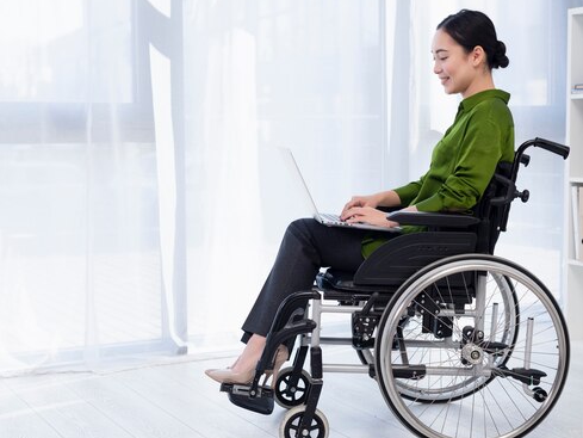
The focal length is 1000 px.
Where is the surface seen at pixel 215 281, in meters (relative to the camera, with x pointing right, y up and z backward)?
(-0.26, -0.21, -3.42)

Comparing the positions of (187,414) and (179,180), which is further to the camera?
(179,180)

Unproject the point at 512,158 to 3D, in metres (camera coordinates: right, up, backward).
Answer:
(0.54, 0.15, -2.41)

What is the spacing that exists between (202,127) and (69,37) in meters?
0.52

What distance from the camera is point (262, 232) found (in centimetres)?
347

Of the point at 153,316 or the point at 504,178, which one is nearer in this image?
the point at 504,178

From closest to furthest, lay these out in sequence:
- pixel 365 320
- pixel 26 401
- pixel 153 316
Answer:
pixel 365 320 → pixel 26 401 → pixel 153 316

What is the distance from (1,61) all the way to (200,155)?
70 cm

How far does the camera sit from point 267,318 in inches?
94.2

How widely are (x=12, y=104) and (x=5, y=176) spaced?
0.22m

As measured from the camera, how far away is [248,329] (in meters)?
2.42

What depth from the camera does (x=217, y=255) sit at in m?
3.41

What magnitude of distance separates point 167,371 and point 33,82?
0.99 m

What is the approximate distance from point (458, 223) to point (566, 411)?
74 cm

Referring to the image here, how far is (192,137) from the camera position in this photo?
3.33 meters

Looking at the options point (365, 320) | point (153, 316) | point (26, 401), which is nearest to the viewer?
point (365, 320)

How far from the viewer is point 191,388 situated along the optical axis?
297cm

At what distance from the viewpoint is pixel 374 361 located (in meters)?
2.25

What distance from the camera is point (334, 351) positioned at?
3.44 metres

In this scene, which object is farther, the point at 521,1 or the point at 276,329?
the point at 521,1

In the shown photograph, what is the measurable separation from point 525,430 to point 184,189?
58.0 inches

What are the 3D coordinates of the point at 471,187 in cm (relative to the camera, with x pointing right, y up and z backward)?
(42, 7, -231)

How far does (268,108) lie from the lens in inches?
135
